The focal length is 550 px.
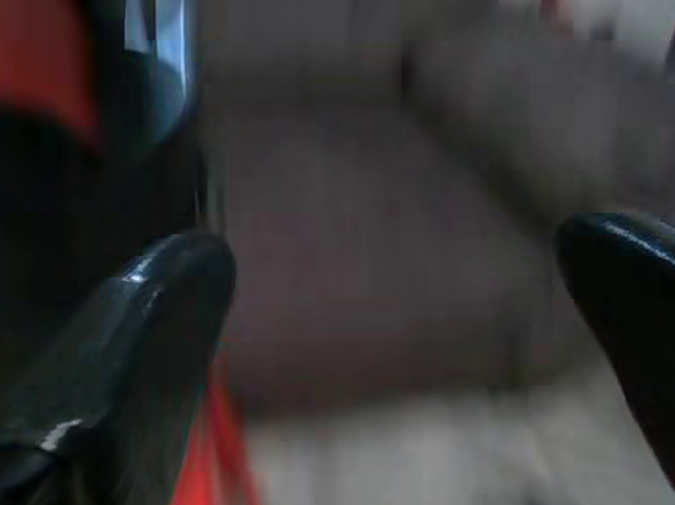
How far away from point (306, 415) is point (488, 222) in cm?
41.0

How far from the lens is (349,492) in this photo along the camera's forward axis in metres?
0.82

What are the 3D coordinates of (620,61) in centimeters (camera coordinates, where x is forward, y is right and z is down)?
(85.9, 43.0, -29.1)

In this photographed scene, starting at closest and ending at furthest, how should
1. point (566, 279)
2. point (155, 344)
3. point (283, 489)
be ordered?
point (155, 344)
point (566, 279)
point (283, 489)

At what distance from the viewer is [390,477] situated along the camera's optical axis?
32.95 inches

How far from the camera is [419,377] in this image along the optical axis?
895 mm

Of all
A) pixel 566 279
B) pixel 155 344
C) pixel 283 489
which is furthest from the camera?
pixel 283 489

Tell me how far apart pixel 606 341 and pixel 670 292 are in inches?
0.76

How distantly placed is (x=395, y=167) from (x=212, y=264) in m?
0.77

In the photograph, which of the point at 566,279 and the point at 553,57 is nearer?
the point at 566,279

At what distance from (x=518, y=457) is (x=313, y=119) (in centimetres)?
63.3

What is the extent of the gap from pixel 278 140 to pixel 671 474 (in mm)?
818

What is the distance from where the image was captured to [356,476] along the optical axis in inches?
32.90

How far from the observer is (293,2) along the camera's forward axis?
92.2cm

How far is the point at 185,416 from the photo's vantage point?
0.262 feet

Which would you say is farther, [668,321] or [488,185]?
[488,185]

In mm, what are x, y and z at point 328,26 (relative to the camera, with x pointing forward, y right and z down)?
(959, -17, -391)

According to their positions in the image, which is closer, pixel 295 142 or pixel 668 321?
pixel 668 321

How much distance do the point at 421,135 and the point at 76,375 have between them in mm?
870

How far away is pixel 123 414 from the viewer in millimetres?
60

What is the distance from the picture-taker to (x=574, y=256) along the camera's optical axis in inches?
4.03

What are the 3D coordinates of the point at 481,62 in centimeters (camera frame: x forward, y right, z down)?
(87.9, 22.6, -29.8)

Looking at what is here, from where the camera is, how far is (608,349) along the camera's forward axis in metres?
0.09
